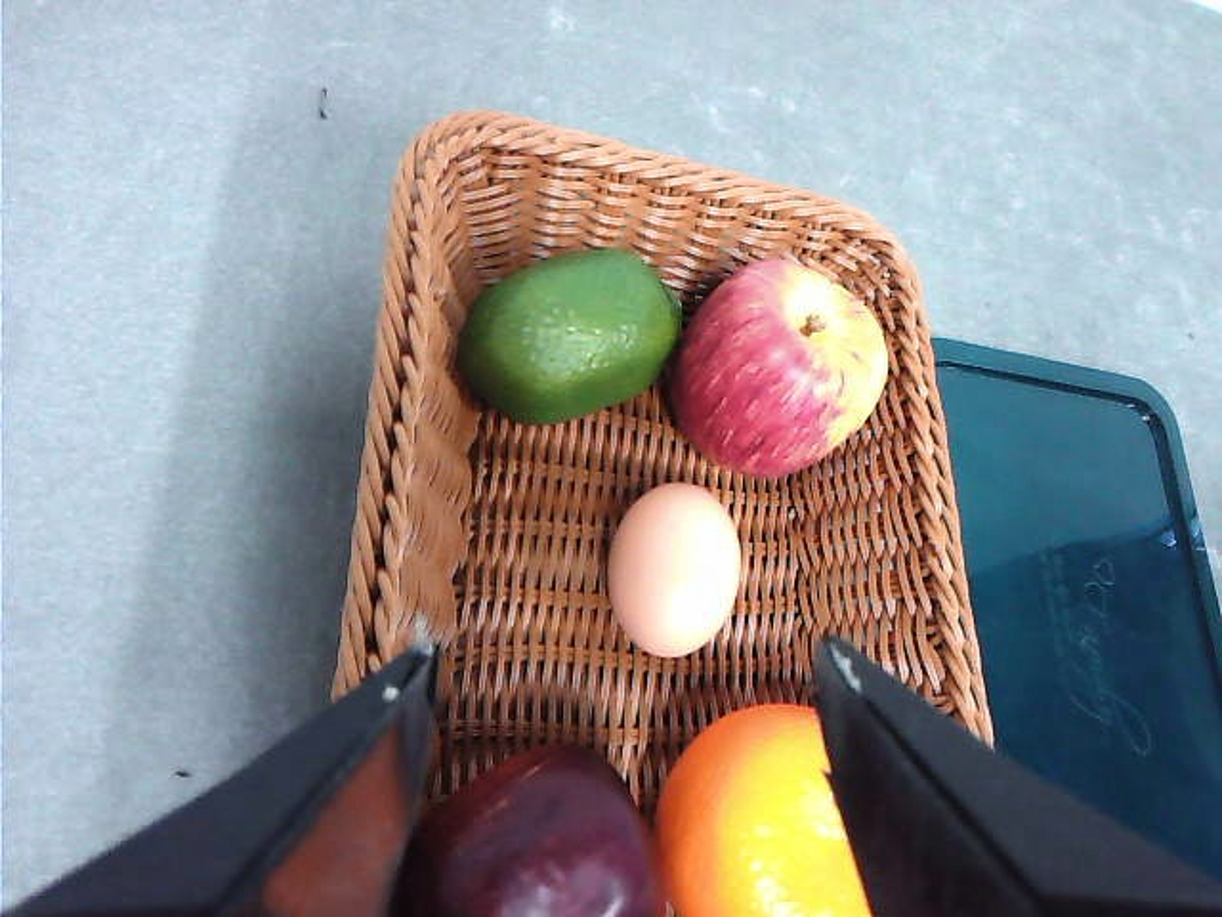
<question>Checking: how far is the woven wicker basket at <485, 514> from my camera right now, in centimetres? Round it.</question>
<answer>about 30 cm</answer>
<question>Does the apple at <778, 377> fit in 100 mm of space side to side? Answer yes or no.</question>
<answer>yes</answer>
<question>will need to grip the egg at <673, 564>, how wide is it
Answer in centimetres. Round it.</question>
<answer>about 4 cm</answer>
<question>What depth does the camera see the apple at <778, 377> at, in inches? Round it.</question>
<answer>about 11 in</answer>
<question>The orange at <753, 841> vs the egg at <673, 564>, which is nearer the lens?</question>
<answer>the orange</answer>
